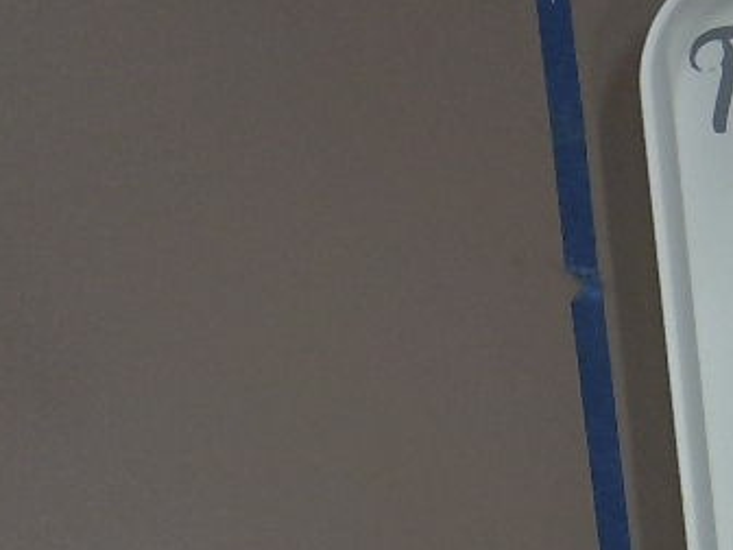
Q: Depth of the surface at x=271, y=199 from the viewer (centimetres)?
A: It's roughly 31.4 cm from the lens.
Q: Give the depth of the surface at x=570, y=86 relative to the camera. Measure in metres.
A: The depth is 0.305 m.
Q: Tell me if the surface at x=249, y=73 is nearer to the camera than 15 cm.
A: No
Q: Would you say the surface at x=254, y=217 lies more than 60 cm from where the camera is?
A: No
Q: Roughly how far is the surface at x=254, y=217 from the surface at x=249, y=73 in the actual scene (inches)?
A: Around 1.7 in.
